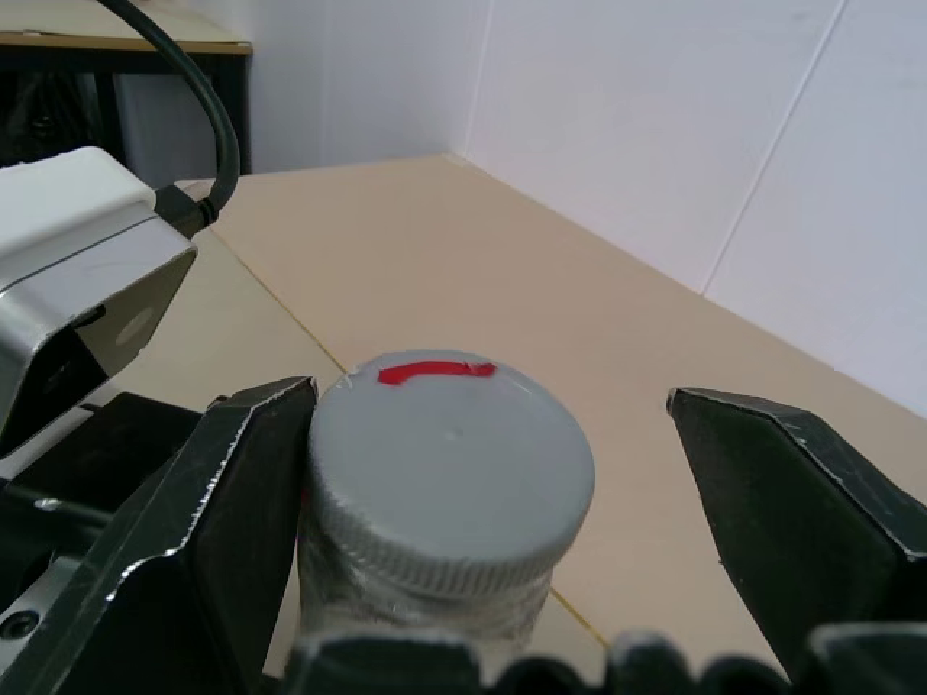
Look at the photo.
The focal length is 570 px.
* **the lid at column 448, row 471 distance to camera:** 8.1 centimetres.
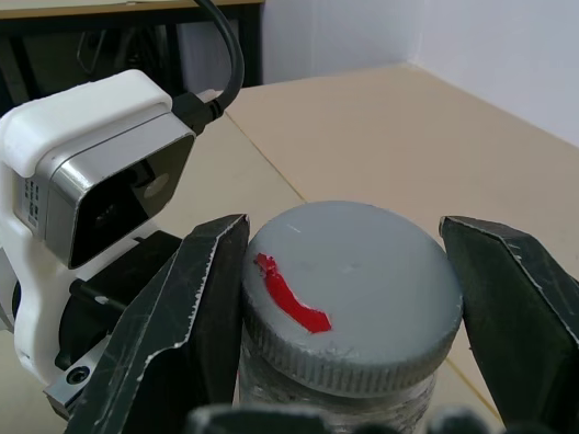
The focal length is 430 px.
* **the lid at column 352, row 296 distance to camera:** 8.4 centimetres.
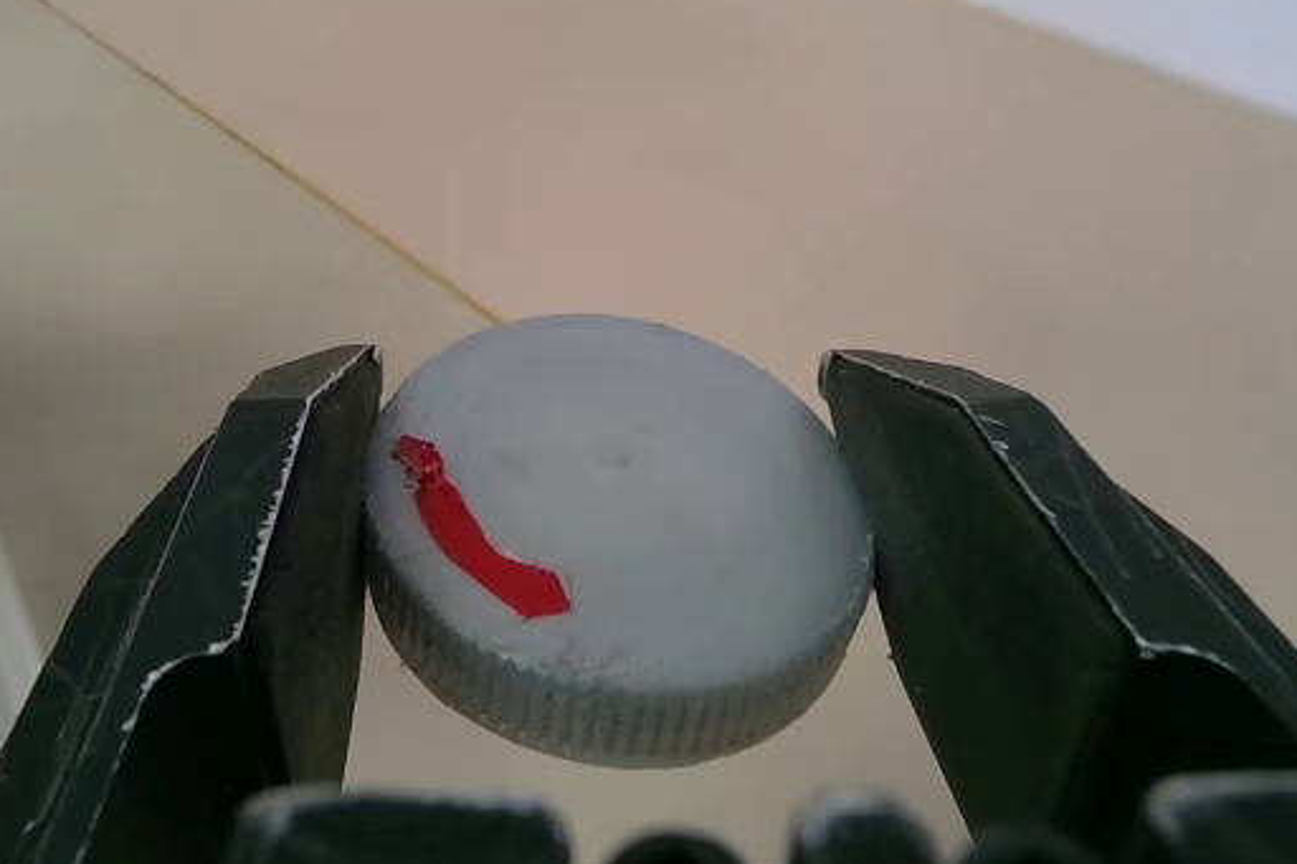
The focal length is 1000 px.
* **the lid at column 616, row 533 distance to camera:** 8.3 centimetres.
